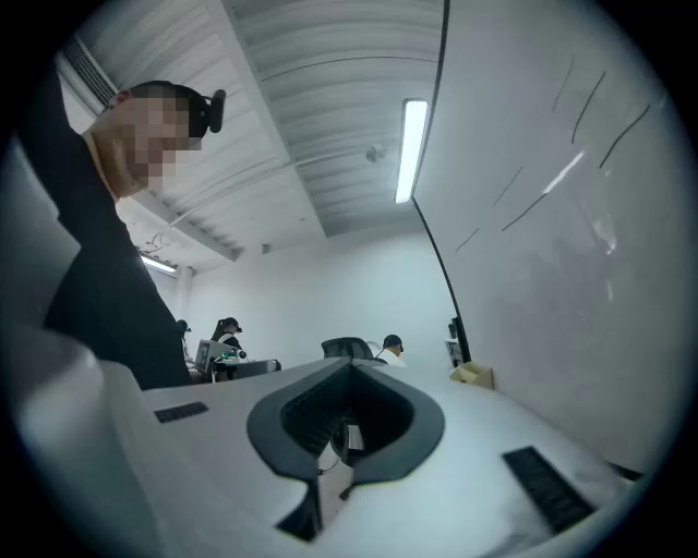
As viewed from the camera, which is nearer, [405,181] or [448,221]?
[448,221]

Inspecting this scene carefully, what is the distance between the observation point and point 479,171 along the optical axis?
1.033ft

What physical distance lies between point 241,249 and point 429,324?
3694 mm

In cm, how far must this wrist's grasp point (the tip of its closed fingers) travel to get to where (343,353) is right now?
88.8

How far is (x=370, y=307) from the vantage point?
2510 mm

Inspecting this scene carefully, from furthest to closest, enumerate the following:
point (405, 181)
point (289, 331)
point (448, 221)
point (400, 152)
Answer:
1. point (289, 331)
2. point (405, 181)
3. point (400, 152)
4. point (448, 221)

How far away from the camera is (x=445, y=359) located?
6.820 ft

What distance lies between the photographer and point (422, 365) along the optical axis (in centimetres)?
211.1

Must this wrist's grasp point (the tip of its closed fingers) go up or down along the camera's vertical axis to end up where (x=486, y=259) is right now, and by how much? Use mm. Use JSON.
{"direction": "up", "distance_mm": 101}

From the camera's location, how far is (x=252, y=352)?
2.45 metres

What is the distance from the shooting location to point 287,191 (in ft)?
6.55

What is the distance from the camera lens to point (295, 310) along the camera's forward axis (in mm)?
2626

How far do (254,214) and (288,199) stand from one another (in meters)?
0.60

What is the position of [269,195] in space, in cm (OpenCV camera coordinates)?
(-109.6, -111.4, 199.0)

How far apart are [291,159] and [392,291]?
221.8 cm

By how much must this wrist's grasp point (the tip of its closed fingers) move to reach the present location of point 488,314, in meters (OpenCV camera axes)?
(0.427, 0.061, 0.304)

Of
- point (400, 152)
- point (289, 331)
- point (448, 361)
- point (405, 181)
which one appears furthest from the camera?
point (289, 331)

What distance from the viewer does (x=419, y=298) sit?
2.46 metres

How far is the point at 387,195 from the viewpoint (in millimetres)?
2491

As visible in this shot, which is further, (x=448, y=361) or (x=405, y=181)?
(x=448, y=361)

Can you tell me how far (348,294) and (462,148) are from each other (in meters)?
2.40

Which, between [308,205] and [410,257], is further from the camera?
[410,257]

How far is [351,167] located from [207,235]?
2.59 m

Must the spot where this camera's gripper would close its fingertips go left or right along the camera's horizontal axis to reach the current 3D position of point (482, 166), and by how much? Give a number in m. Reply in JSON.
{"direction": "right", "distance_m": 0.335}

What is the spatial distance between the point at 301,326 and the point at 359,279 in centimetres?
120.8

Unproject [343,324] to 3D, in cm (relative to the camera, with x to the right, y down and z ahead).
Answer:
(-11.1, 72.8, 247.6)

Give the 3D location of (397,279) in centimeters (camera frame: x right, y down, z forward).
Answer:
(76.5, 4.2, 260.2)
